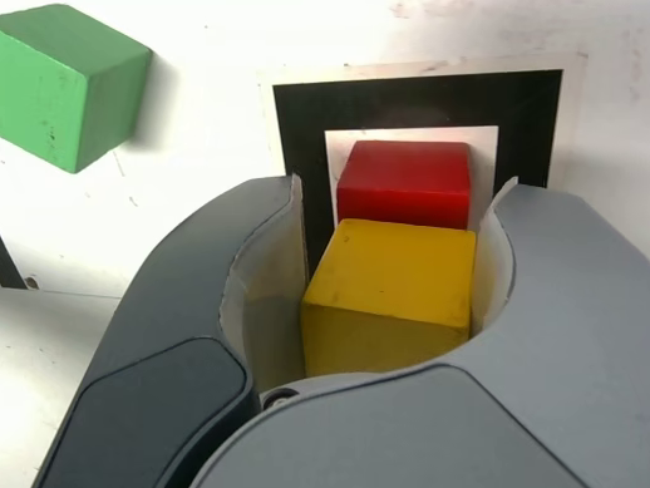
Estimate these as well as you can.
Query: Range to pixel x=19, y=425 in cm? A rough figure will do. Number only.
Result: 37
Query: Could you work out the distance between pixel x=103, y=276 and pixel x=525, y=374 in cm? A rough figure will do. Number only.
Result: 24
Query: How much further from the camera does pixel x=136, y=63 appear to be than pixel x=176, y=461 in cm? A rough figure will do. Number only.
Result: 11
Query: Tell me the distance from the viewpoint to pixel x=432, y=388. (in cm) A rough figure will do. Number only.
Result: 6
